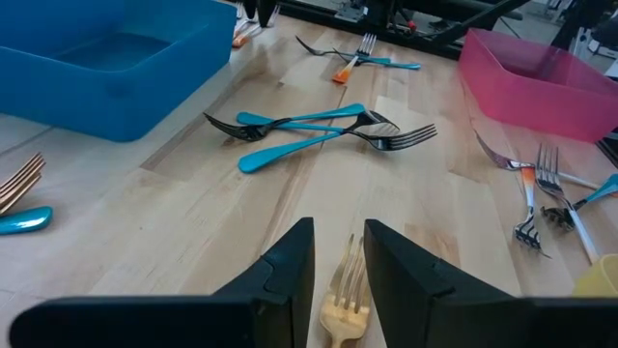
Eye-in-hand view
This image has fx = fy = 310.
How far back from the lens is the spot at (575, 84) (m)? 0.521 meters or so.
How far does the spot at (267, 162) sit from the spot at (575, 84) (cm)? Roughly 56.0 centimeters.
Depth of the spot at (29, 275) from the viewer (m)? Roughly 0.173 meters.
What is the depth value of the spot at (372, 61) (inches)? 21.2 inches, roughly.
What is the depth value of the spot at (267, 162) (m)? I'd say 0.276 meters.
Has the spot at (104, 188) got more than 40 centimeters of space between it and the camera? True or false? False.
